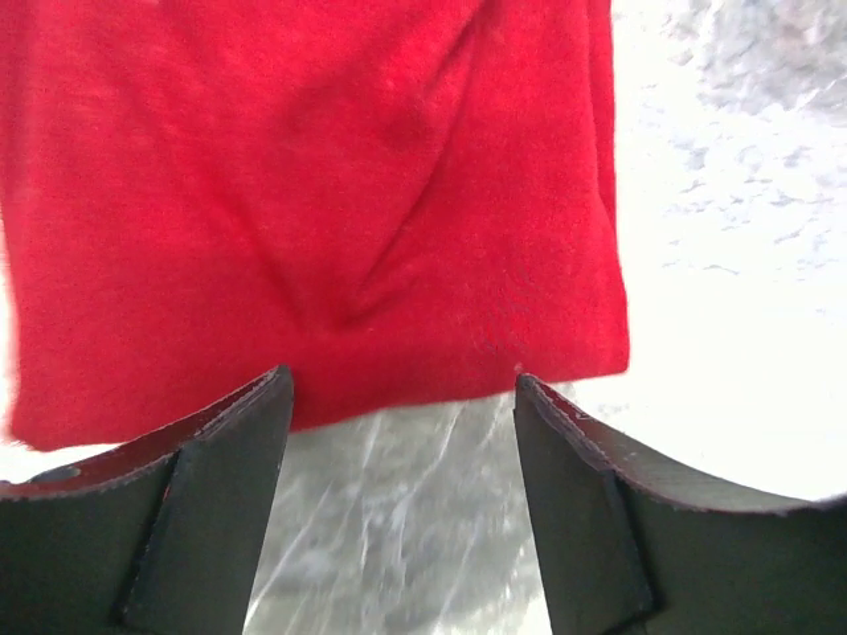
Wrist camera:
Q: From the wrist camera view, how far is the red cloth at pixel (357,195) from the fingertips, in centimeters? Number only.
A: 5.9
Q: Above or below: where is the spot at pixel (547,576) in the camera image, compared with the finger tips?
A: below
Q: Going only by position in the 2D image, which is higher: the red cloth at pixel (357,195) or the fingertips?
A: the red cloth at pixel (357,195)
